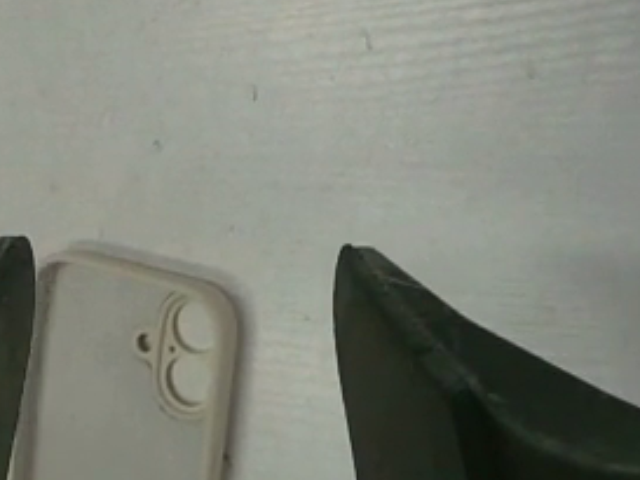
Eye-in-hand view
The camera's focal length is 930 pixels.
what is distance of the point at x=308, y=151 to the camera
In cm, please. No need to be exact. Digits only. 27
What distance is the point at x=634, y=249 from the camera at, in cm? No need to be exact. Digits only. 25
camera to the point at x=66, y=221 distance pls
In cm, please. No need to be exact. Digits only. 31
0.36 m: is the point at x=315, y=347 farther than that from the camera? No
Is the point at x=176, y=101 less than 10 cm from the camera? No
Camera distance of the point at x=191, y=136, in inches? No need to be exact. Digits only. 11
